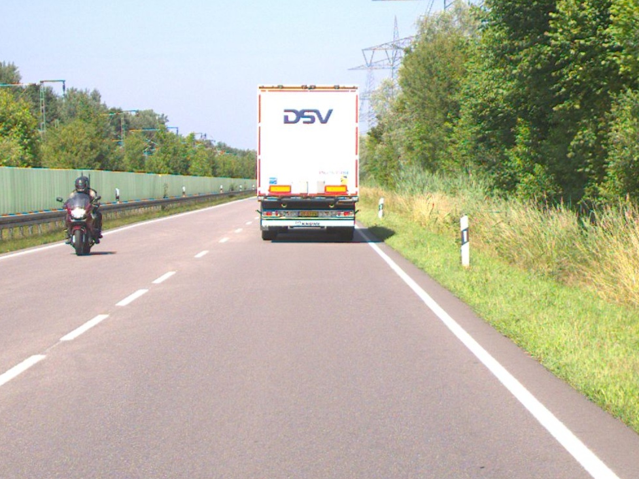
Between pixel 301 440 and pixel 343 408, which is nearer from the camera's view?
pixel 301 440

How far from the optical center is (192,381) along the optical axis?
1720 cm

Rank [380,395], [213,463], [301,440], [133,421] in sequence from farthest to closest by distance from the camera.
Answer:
[380,395] > [133,421] > [301,440] > [213,463]

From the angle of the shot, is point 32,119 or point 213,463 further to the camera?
point 32,119

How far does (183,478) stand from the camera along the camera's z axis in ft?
37.9

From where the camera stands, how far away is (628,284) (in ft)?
93.1

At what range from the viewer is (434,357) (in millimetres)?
19667

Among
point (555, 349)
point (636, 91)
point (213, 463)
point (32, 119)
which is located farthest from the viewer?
point (32, 119)

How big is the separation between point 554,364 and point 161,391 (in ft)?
13.4

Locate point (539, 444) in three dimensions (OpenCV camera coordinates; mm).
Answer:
(1300, 1201, 13256)

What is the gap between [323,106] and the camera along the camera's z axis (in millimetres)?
55501

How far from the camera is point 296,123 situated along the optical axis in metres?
55.5

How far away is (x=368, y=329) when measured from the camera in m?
23.4

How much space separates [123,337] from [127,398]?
6.11m

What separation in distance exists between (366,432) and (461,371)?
14.9ft

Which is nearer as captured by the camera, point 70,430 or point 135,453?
point 135,453

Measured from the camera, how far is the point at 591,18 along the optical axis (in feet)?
138

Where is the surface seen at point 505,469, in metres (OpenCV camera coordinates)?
(1.00, 1.22, 12.02)

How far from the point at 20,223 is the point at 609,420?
3906 cm

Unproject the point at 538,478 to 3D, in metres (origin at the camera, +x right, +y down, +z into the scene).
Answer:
(1.14, 1.23, 11.69)

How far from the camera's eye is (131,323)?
24133mm

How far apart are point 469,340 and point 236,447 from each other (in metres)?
8.97

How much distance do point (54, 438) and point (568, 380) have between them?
538 centimetres
